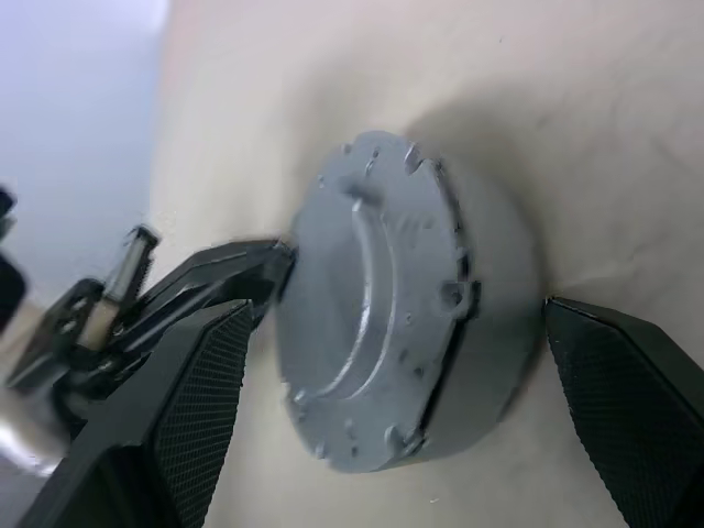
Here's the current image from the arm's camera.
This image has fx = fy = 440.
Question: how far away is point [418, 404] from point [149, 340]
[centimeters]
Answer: about 10.4 cm

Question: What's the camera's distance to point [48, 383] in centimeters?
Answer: about 15.6 cm

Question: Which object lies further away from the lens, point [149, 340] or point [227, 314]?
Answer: point [149, 340]

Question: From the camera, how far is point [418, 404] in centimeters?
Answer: about 9.3 cm

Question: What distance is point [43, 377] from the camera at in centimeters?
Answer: about 15.4 cm

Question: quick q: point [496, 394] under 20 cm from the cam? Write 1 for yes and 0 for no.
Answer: 1

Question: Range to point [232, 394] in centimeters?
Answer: about 8.9 cm

